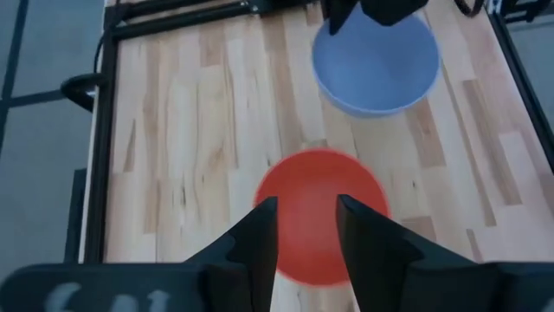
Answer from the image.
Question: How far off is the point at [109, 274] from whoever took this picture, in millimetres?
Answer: Around 35 millimetres.

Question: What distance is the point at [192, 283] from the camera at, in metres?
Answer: Close to 0.035 metres.

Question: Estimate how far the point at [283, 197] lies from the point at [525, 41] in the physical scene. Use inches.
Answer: Estimated: 65.1 inches.

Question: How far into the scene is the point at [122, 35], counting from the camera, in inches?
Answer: Approximately 23.2 inches.

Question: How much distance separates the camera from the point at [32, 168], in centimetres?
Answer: Approximately 153.8 centimetres.

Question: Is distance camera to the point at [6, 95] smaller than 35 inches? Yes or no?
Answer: No.

